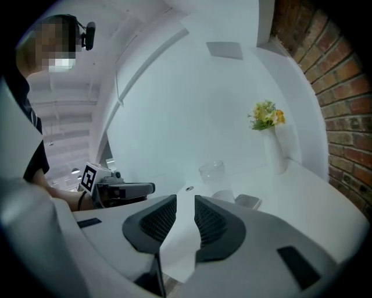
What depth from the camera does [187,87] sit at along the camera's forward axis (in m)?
0.60

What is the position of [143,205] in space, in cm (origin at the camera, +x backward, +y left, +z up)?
(-7.3, 4.1, -5.5)

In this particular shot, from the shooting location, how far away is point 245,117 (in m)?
0.46

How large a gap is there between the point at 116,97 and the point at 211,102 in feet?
5.02

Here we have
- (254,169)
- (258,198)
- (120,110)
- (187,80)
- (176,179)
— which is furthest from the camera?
(120,110)

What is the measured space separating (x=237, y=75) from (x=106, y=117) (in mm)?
2195

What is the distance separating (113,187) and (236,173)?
0.65 metres

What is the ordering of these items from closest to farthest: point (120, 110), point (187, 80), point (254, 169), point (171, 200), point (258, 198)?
1. point (171, 200)
2. point (258, 198)
3. point (254, 169)
4. point (187, 80)
5. point (120, 110)

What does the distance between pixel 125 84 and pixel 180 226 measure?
1.63 m

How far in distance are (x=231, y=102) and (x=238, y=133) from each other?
0.20 meters

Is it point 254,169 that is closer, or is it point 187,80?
point 254,169

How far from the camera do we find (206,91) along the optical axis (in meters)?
0.54

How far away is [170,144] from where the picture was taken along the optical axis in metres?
0.77

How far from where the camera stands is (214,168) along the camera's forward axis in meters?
0.21

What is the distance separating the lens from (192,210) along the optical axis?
0.40 metres

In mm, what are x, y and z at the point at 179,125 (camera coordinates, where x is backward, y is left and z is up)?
(-690, 55, 198)

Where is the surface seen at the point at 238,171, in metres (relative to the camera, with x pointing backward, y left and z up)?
(-0.537, -0.362, -0.146)

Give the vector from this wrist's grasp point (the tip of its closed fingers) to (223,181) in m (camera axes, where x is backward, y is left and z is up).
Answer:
(-0.103, -0.104, -0.028)

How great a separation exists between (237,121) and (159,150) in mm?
704

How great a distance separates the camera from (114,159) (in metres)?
1.55

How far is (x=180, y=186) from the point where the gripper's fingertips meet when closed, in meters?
0.76

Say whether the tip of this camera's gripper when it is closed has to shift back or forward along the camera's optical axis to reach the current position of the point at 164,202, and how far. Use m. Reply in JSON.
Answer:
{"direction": "back", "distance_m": 0.021}

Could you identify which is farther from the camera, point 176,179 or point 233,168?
point 176,179

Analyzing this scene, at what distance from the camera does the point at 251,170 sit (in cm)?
48.5

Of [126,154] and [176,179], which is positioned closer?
[176,179]

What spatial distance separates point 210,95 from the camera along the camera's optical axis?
21.11 inches

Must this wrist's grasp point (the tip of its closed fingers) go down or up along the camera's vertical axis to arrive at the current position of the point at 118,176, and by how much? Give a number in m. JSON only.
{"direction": "down", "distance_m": 0.024}
